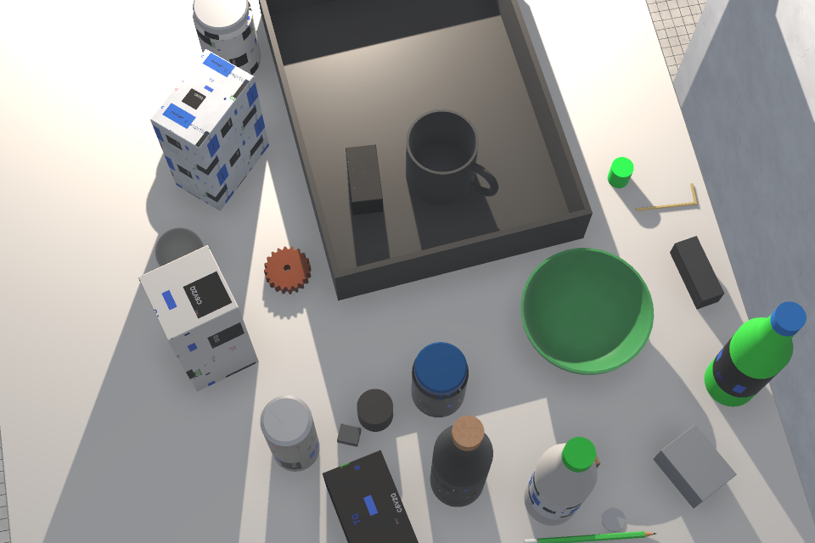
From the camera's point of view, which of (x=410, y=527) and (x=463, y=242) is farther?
(x=463, y=242)

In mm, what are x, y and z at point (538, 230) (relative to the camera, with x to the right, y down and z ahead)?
(149, -47, 1404)

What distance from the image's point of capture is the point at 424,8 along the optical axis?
5.174ft

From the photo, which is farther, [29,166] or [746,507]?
[29,166]

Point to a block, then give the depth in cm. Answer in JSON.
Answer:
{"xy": [694, 466], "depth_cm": 132.8}

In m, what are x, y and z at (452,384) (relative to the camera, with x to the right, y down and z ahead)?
(0.047, 0.119, 1.297)

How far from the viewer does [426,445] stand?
138.0 cm

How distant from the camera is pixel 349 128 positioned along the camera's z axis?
1.516 metres

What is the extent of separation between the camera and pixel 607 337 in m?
1.421

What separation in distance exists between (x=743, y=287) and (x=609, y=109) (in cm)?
98.6

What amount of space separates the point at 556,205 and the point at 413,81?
240 millimetres

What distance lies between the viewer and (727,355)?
51.61 inches

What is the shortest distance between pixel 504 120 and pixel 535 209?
125 millimetres

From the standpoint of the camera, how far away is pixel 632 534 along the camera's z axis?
1.341m

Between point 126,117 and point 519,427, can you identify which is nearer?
point 519,427

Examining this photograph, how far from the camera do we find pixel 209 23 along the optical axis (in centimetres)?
142.6

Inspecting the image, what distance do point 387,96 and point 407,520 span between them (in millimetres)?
539

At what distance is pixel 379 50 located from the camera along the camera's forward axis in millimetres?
1555
